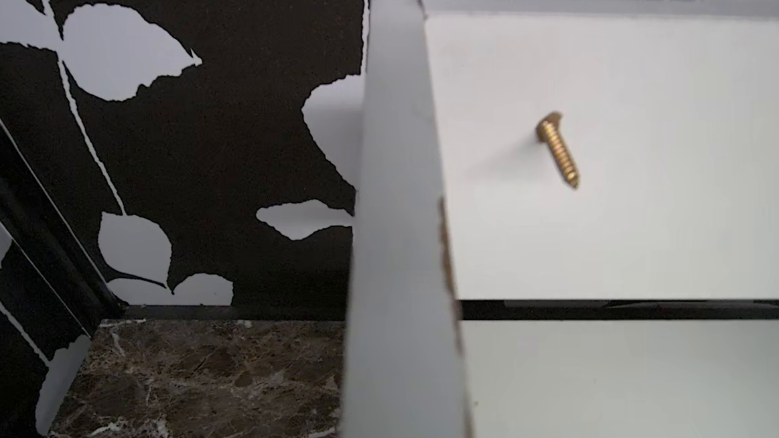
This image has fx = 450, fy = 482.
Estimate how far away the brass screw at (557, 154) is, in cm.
10.0
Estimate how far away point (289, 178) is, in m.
0.402
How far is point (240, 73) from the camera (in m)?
0.335
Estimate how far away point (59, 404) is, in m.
0.466
